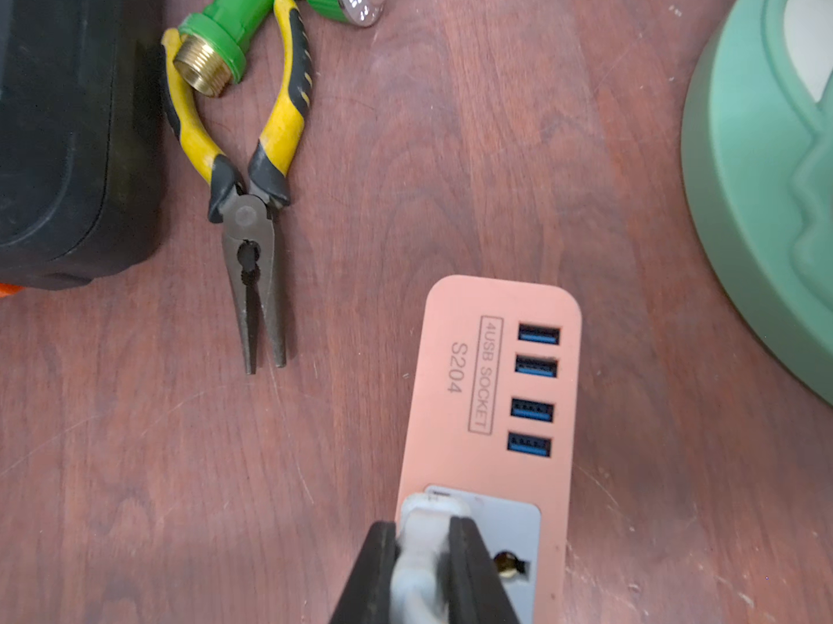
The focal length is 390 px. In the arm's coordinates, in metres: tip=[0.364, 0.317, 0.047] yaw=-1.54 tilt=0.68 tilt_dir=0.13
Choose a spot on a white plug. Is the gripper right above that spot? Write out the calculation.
White plug: at (421, 561)
Spot straight below the gripper: (430, 547)
Offset right in the picture ≈ 0.000 m
Offset up in the picture ≈ 0.003 m
Picture right, in the arm's axes = (cos(yaw), sin(yaw)) = (cos(-1.54), sin(-1.54)) = (0.031, -1.000)
Picture up, in the arm's axes = (-sin(yaw), cos(yaw)) = (1.000, 0.031)
Move = offset right × picture right + offset up × picture up = 0.000 × (0.031, -1.000) + 0.003 × (1.000, 0.031) = (0.003, 0.000) m
New position = tip + move = (0.364, 0.317) + (0.003, 0.000) = (0.367, 0.317) m
Length of the move = √(0.003² + 0.000²) = 0.003 m
Lined up (within 0.02 m)? 0.003 < 0.02, so yes
